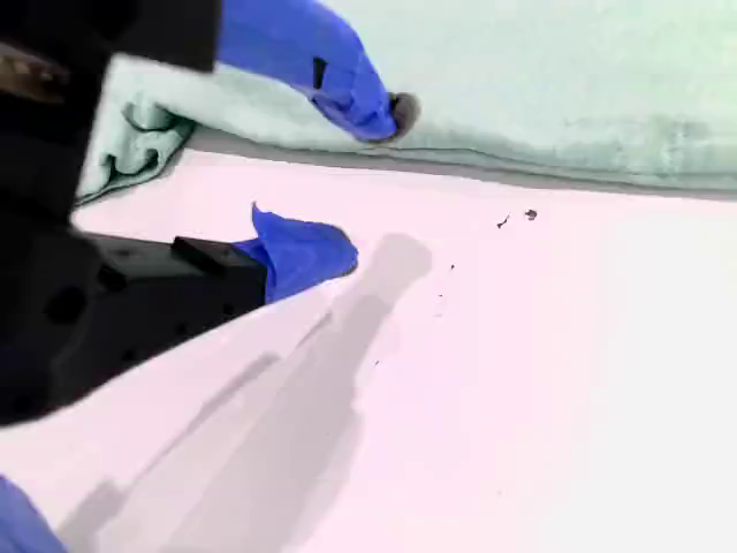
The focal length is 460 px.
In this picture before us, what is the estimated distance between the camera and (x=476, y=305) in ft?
0.38

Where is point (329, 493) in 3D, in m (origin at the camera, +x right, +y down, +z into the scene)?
(-0.010, 0.048, 0.103)

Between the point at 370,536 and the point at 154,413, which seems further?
the point at 154,413

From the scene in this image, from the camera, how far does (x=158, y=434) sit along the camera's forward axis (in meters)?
0.13

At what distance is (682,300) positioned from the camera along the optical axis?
0.10 m

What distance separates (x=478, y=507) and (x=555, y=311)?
0.154 feet

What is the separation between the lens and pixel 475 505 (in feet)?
0.30

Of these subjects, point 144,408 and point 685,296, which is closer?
point 685,296

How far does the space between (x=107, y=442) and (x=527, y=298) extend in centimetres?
12.7

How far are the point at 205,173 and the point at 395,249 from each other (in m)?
0.10

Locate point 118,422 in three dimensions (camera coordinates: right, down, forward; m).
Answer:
(-0.077, 0.042, 0.136)

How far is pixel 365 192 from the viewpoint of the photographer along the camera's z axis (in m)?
0.15

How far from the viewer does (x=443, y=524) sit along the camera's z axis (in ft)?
0.30

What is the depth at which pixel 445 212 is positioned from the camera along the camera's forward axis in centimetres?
13.3

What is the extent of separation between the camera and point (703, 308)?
96 millimetres

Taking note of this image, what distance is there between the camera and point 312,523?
101 millimetres

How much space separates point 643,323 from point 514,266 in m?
0.03

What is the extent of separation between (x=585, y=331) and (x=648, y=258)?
24mm

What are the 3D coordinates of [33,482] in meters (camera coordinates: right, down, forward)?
(-0.101, 0.060, 0.135)

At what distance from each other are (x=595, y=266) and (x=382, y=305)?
0.05 metres
